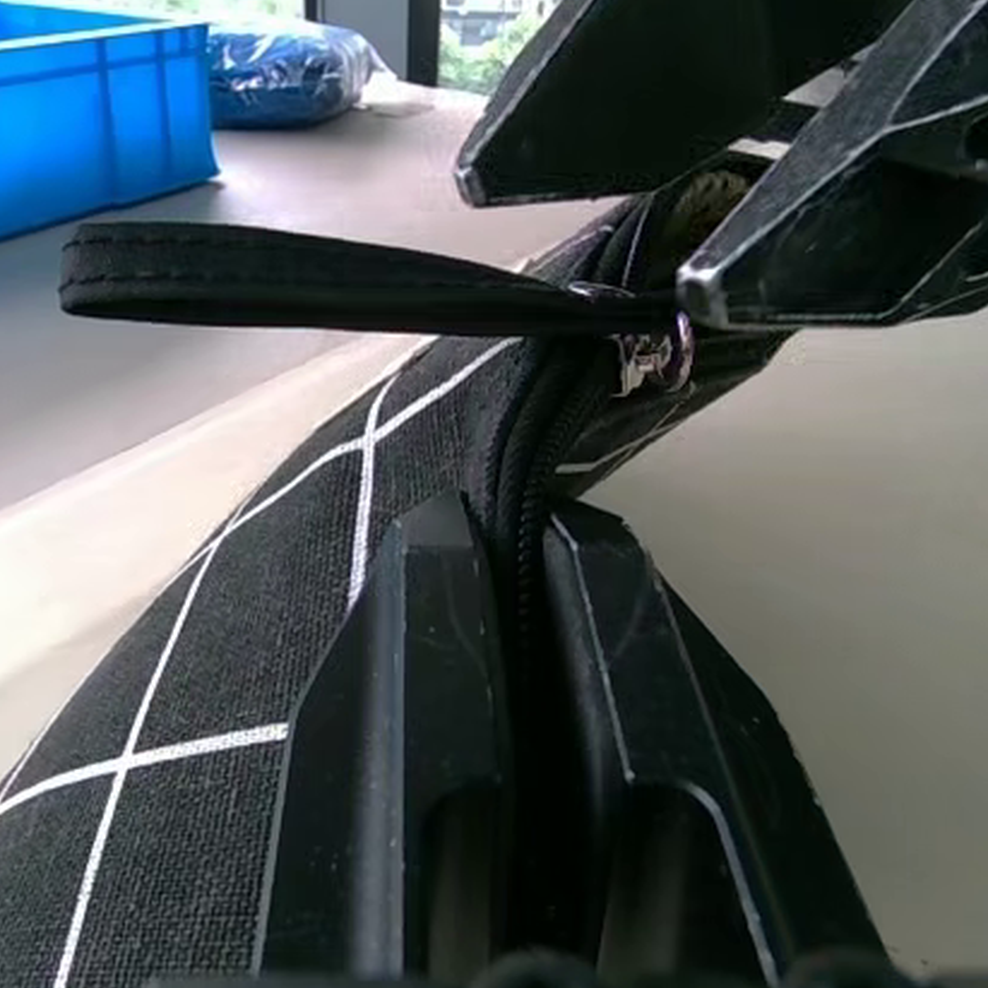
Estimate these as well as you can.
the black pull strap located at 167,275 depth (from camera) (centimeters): 8.5
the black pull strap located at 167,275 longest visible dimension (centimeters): 5.8
